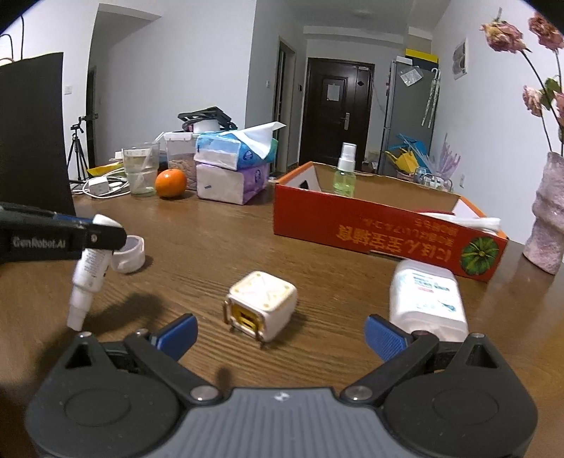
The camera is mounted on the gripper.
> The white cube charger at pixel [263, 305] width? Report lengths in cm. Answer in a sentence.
The white cube charger at pixel [263, 305] measures 5 cm across.
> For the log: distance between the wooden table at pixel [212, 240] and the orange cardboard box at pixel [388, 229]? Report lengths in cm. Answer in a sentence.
As the crow flies, the wooden table at pixel [212, 240] to the orange cardboard box at pixel [388, 229] is 23 cm.
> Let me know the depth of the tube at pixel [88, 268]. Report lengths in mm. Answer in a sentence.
The distance between the lens and the tube at pixel [88, 268] is 159 mm.
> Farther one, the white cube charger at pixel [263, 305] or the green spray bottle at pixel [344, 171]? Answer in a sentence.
Of the white cube charger at pixel [263, 305] and the green spray bottle at pixel [344, 171], the one sitting further away is the green spray bottle.
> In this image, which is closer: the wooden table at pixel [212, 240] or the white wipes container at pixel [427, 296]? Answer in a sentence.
In this photo, of the wooden table at pixel [212, 240] and the white wipes container at pixel [427, 296], the one closer to the camera is the white wipes container.
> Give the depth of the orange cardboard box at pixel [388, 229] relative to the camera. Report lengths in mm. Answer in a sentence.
The camera sees the orange cardboard box at pixel [388, 229] at a depth of 306 mm.
